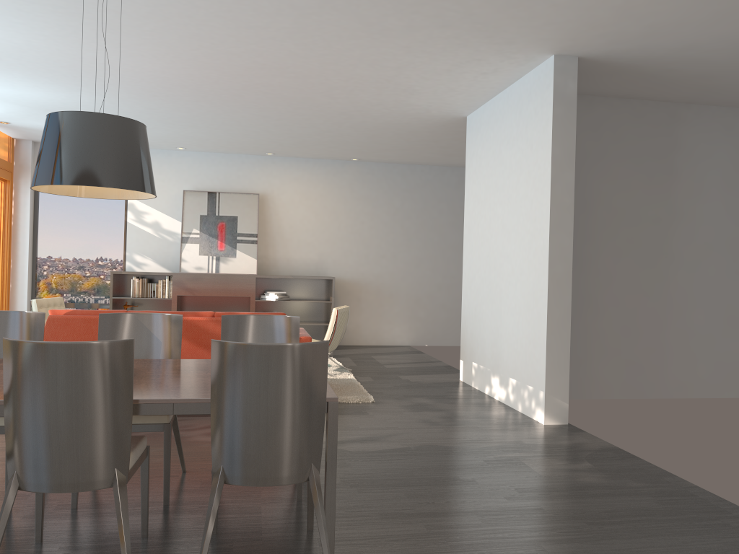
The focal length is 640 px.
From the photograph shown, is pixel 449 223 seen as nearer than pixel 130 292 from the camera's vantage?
No

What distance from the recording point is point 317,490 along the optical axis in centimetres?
262

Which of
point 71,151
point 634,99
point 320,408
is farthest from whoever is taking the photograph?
point 634,99

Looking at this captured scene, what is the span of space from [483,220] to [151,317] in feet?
13.5

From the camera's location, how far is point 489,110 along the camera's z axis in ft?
22.6

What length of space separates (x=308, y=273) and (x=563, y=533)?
802 cm

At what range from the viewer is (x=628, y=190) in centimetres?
670

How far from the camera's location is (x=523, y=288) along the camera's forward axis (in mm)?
5915

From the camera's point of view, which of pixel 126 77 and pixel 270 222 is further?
pixel 270 222

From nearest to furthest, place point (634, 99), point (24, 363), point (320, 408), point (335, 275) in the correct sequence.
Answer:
point (24, 363) → point (320, 408) → point (634, 99) → point (335, 275)

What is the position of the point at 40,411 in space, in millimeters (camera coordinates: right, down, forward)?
(-1211, 517, 2358)

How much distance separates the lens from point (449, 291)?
11.2 m

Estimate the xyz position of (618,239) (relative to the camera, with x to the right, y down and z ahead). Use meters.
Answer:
(2.60, -0.33, 6.69)

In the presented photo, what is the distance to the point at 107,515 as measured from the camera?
10.5 ft

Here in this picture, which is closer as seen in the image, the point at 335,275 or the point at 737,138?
the point at 737,138

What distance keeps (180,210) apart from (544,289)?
6819mm

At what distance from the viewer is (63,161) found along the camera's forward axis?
287cm

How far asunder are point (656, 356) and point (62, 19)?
20.9ft

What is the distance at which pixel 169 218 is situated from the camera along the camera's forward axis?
10.4 metres

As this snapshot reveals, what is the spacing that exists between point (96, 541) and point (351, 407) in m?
3.21

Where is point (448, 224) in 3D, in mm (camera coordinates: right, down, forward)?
(1387, -820, 11229)

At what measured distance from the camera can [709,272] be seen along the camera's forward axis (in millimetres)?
6881

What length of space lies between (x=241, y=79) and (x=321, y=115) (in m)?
1.53
